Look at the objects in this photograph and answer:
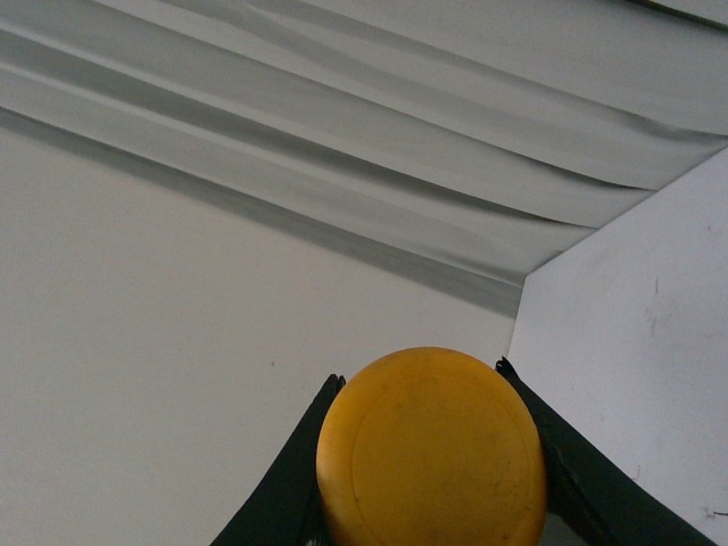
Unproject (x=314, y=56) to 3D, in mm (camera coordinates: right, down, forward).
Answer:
(-54, -238, 481)

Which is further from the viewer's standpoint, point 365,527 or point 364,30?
point 364,30

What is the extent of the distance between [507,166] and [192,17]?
40.2cm

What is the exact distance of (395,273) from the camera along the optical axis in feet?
3.000

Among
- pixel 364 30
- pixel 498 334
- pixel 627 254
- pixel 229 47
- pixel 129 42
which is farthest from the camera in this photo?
pixel 498 334

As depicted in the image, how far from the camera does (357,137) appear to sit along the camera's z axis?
0.595 metres

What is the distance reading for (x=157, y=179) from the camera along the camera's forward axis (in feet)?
2.995

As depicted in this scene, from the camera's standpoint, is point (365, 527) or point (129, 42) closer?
point (365, 527)

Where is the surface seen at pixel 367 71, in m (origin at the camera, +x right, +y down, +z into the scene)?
(0.003, -0.222, 0.482)

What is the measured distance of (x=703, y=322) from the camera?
433 millimetres

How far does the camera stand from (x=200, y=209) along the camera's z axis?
0.904m

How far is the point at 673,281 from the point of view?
490 millimetres

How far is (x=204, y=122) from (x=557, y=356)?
0.637 m

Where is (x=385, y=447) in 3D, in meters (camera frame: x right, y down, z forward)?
(0.003, 0.026, 0.069)

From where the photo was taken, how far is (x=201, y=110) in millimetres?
640

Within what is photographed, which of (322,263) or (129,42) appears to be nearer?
(129,42)

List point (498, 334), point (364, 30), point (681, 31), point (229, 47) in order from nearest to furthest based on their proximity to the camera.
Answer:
1. point (681, 31)
2. point (364, 30)
3. point (229, 47)
4. point (498, 334)

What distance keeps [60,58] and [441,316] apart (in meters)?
0.744

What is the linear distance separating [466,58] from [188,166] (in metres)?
0.586

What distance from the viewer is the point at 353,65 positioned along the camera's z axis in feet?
1.570

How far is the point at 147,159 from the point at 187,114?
31.9 centimetres

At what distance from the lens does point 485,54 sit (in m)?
0.410
